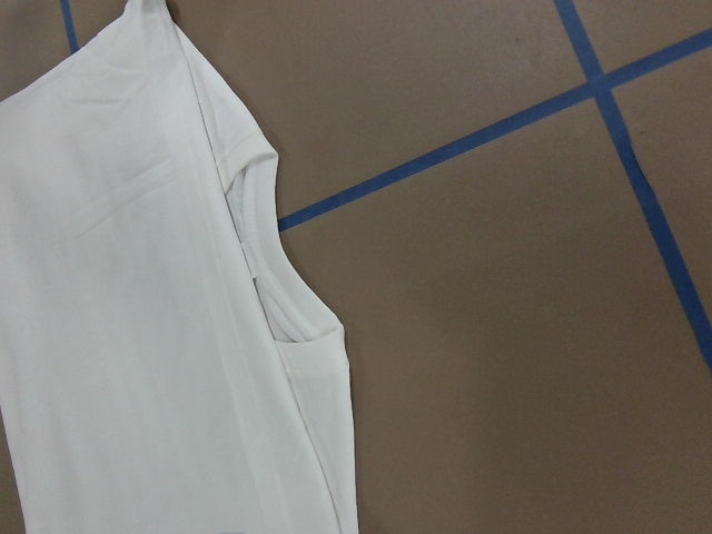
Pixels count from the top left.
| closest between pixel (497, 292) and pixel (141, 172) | pixel (497, 292) |
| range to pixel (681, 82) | 30 centimetres |
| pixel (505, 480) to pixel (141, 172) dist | 37 centimetres |
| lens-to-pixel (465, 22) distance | 35 centimetres |
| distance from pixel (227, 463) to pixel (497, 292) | 24 centimetres |
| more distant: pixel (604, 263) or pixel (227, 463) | pixel (227, 463) |
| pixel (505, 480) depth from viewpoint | 32 centimetres |
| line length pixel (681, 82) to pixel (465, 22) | 14 centimetres |
